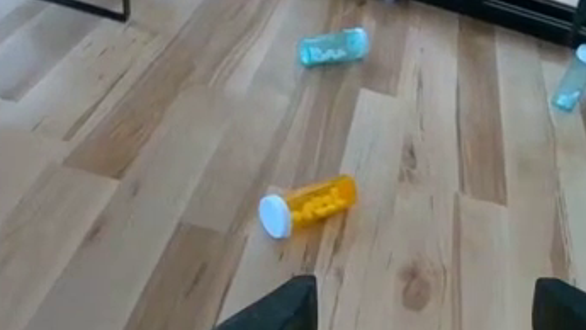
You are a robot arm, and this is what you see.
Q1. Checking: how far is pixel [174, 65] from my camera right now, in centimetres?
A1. 47.3 centimeters.

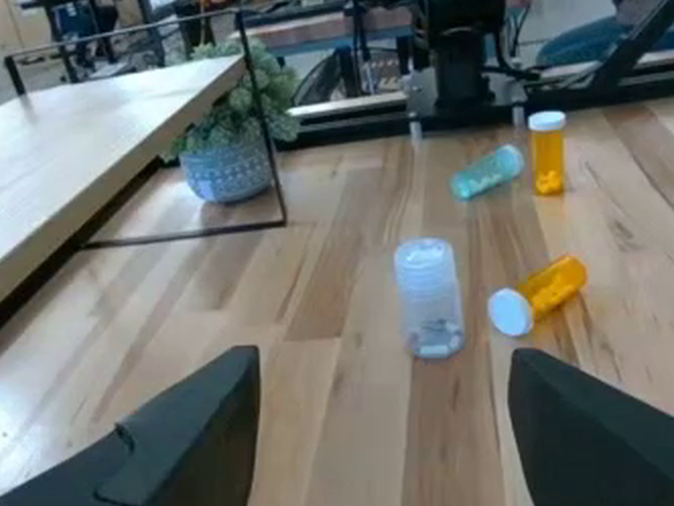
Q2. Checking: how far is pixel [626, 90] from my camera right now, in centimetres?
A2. 68.5 centimeters.

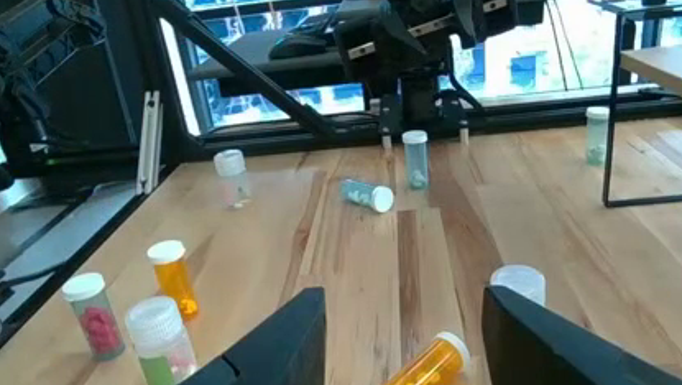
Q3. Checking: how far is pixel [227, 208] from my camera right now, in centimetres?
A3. 62.0 centimeters.

